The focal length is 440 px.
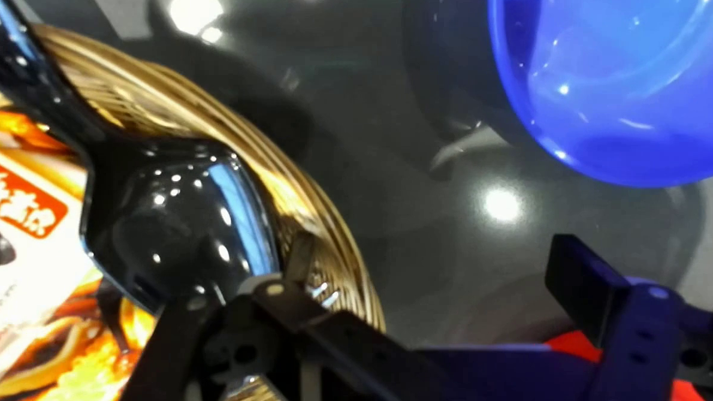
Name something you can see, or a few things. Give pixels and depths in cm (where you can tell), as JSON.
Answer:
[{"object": "yellowish wicker basket", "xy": [314, 201], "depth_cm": 15.1}, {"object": "food packet", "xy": [23, 270]}]

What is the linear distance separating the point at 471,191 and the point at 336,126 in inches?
2.80

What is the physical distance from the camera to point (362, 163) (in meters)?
0.199

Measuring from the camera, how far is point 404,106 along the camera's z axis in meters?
0.192

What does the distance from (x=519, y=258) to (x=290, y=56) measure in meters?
0.147

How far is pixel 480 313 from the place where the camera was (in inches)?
9.16

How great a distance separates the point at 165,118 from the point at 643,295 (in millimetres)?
147

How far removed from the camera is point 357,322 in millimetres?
95

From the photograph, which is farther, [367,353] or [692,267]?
[692,267]

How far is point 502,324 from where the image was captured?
0.237 meters

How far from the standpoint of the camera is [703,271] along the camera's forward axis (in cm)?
23.6

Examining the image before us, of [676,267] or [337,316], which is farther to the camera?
[676,267]

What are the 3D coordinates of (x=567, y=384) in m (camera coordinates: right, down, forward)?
(0.041, 0.036, 0.086)

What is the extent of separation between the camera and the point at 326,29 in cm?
17.9

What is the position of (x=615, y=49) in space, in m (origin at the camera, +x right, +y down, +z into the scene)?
(0.111, -0.065, 0.191)

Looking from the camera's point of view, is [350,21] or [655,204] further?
[655,204]

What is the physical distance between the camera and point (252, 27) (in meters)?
0.176

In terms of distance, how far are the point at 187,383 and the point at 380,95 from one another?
13.9 centimetres
